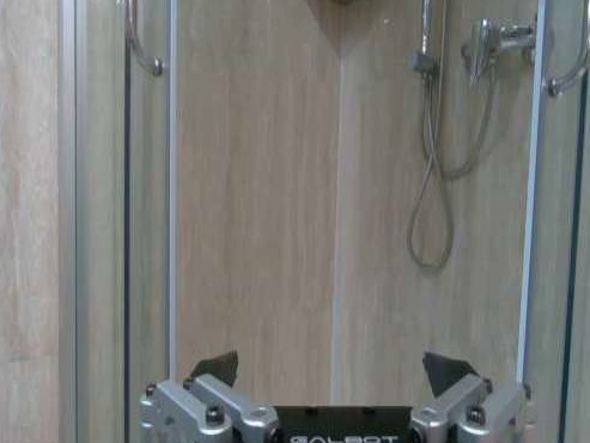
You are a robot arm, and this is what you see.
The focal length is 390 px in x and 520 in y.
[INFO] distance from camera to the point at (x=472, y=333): 1053 millimetres
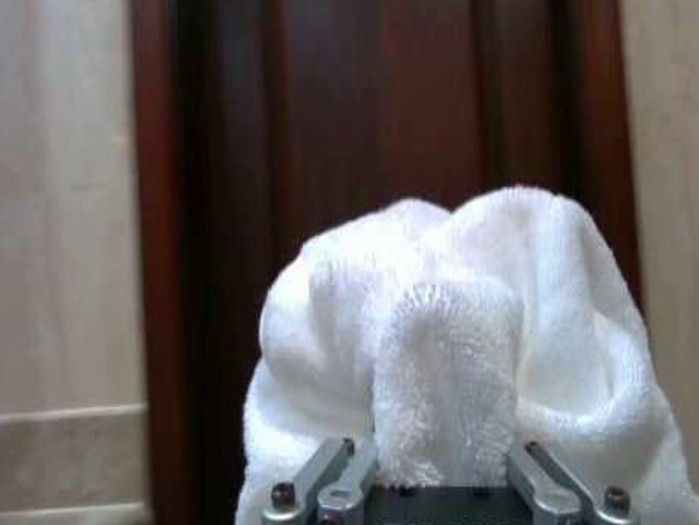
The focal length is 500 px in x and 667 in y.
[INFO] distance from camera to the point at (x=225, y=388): 952 millimetres
